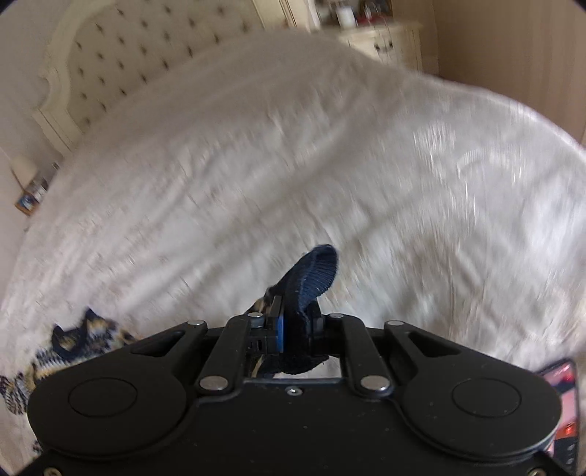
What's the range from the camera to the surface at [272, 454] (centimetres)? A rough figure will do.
4cm

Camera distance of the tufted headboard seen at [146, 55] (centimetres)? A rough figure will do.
108cm

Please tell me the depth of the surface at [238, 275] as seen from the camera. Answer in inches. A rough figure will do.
12in

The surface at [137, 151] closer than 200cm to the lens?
yes

